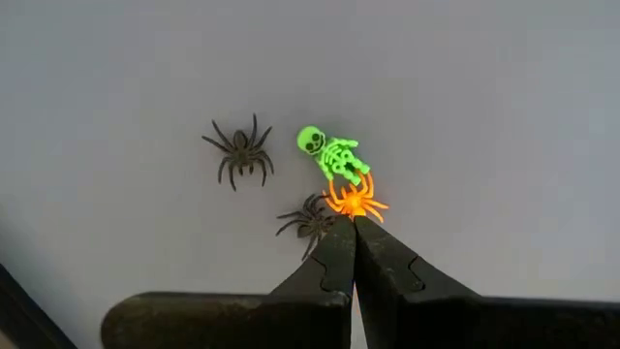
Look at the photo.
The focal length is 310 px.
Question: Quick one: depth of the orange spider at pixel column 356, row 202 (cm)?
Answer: Roughly 15.0cm.

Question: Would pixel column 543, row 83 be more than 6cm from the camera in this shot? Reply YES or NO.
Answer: YES

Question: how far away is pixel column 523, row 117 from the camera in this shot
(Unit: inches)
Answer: 5.8in.

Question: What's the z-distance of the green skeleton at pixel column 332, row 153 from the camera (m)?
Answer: The depth is 0.138m.

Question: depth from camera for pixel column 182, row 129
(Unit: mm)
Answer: Approximately 140mm.

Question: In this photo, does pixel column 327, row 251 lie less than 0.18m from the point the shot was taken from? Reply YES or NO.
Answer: YES

